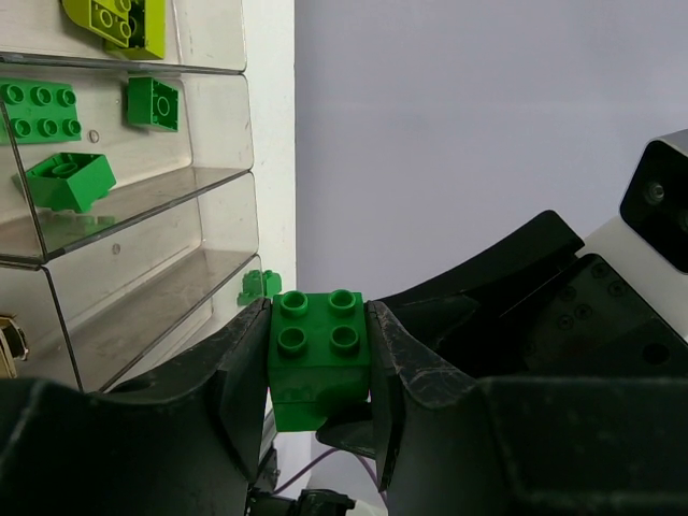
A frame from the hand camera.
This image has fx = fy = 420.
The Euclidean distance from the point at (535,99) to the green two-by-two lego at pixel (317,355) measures six hundred thirty-eight millimetres.
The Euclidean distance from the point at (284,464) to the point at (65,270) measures five hundred seventy-eight millimetres.
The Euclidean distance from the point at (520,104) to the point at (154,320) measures five hundred ninety-two millimetres.
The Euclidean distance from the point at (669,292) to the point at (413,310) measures ninety-four millimetres.
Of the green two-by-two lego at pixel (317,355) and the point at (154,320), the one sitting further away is the point at (154,320).
